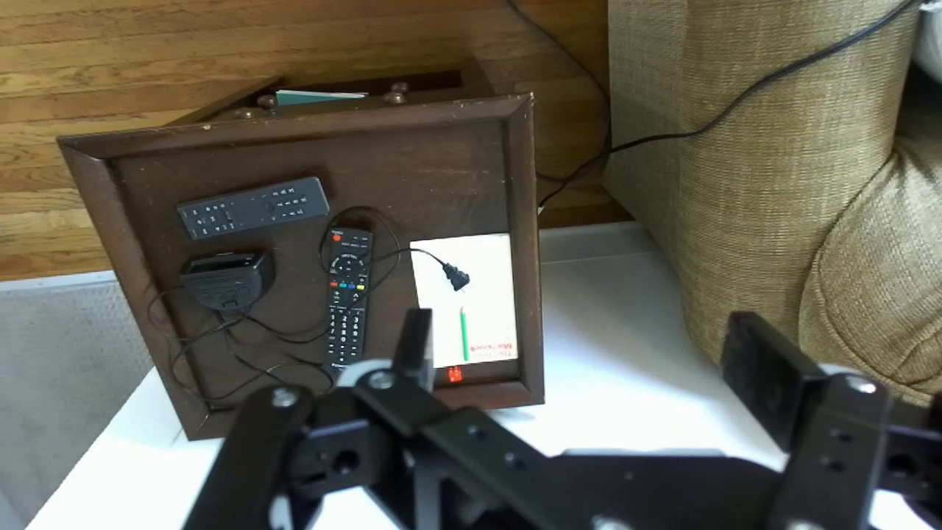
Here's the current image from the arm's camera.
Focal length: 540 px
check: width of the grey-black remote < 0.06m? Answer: yes
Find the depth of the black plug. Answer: Seen from the camera, the black plug lies at a depth of 0.681m.
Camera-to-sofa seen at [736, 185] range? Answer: The sofa appears at a camera distance of 0.644m.
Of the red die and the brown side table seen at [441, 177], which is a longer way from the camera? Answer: Of the red die and the brown side table, the more remote from the camera is the red die.
